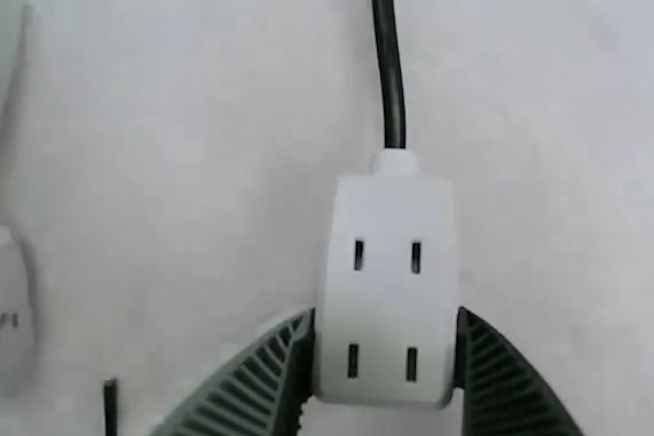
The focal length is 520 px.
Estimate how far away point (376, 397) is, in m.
0.109
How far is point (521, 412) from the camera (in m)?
0.093
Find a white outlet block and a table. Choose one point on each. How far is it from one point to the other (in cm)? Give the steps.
White outlet block: at (386, 269), depth ≈ 11.4 cm
Table: at (596, 131), depth ≈ 13.7 cm
Gap across the image ≈ 6.6 cm
Depth gap = 13.7 − 11.4 = 2.3 cm
Total distance = √(gap across the image² + depth gap²) = √(6.6² + 2.3²) = 7.0 cm
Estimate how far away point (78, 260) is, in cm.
15.3
